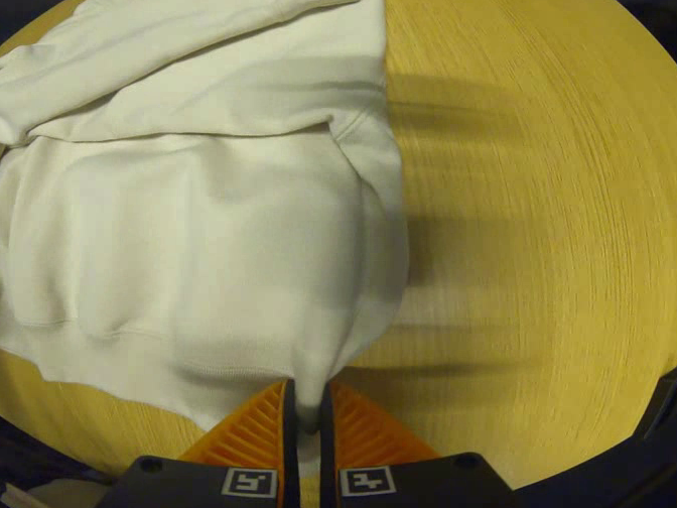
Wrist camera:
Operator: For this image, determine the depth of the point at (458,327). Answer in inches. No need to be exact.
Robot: about 6 inches
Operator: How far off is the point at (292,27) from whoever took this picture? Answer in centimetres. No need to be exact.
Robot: about 16 centimetres
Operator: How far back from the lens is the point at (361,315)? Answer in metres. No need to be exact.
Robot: about 0.15 metres
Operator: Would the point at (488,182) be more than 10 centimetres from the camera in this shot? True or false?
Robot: true
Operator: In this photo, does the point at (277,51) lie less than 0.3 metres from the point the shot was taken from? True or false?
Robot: true
